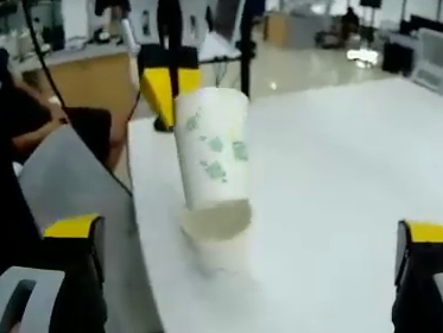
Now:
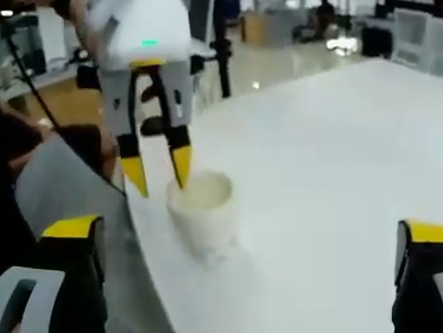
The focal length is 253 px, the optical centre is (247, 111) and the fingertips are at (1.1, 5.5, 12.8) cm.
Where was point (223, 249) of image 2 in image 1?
[229, 263]
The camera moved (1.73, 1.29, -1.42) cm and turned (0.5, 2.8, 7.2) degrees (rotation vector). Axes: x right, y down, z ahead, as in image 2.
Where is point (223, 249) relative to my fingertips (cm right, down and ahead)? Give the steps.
In image 1: (229, 263)
Lens distortion: too large to triangulate
Depth ≈ 26.1 cm
Right of the camera ≈ -2.8 cm
Down from the camera ≈ 16.0 cm
From the fingertips = (right, down, depth) − fingertips = (-2.8, 16.0, 26.1) − (1.1, 5.5, 12.8) = (-3.9, 10.5, 13.3) cm
Would the fingertips close on that exact spot? no
